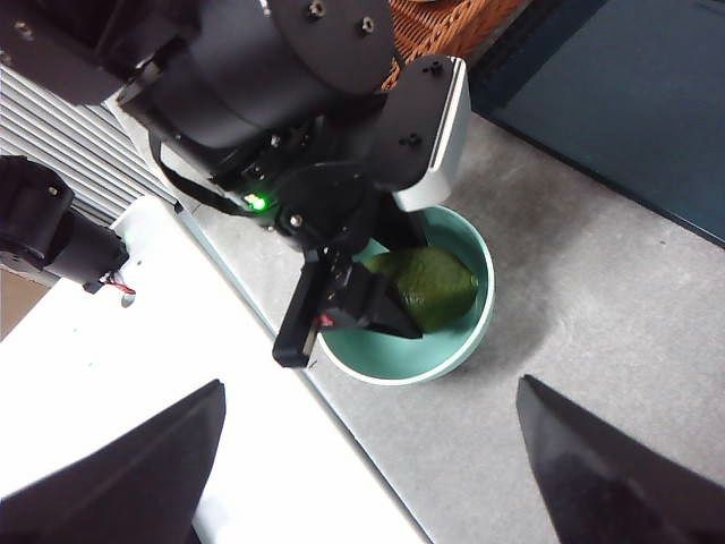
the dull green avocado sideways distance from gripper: Right by 3.8cm
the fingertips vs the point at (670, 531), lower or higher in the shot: Higher
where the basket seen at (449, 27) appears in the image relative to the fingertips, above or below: Above
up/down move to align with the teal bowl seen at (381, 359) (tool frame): Down by 10.6cm
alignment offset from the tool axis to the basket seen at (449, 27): Right by 5.5cm and up by 10.1cm
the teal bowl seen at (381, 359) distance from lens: 33.9cm
